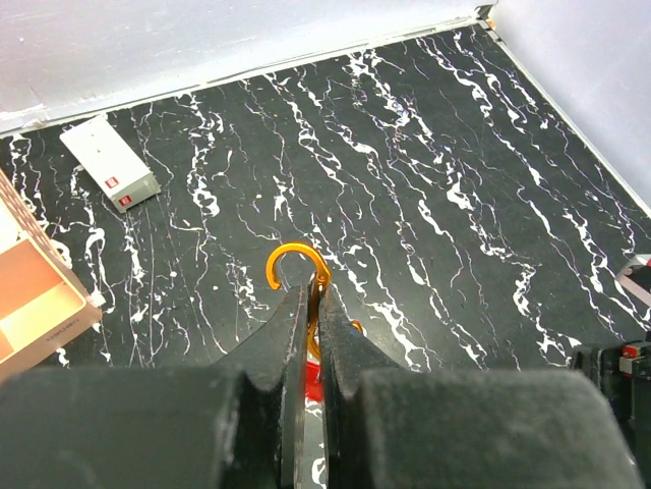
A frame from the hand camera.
| point (559,252) camera depth | 49.3 cm |
| point (618,246) camera depth | 50.5 cm |
| point (98,346) camera depth | 39.3 cm |
